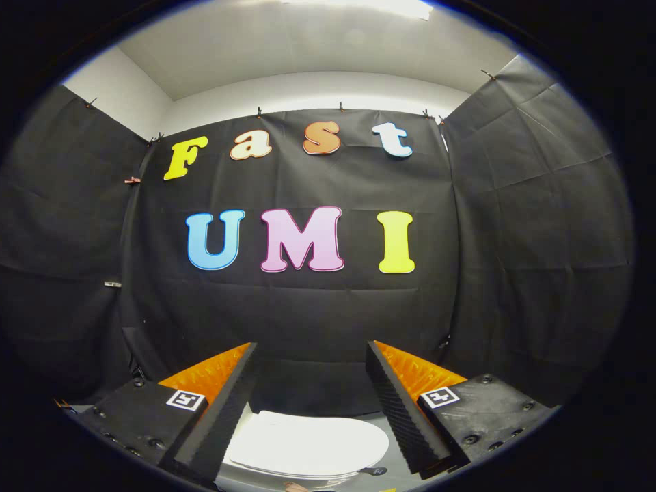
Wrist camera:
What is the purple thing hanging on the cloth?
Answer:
A letter M
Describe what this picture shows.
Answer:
A fisheye view shows two gripper fingers in front of black cloth walls with colourful letters hung on the back one, and a white rounded surface below.
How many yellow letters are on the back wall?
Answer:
Two
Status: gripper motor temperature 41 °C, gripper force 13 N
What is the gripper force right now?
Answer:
The gripper force is 13 N.
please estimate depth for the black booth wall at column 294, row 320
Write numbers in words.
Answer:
eighty-four centimetres
